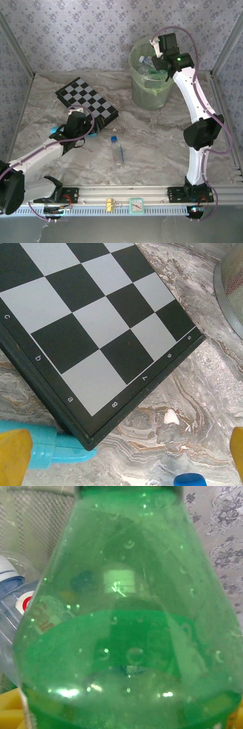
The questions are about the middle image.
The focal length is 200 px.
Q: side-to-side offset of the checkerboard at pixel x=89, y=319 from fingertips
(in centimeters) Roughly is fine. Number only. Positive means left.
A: +4
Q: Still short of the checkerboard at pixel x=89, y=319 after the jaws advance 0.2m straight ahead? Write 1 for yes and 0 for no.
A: 0
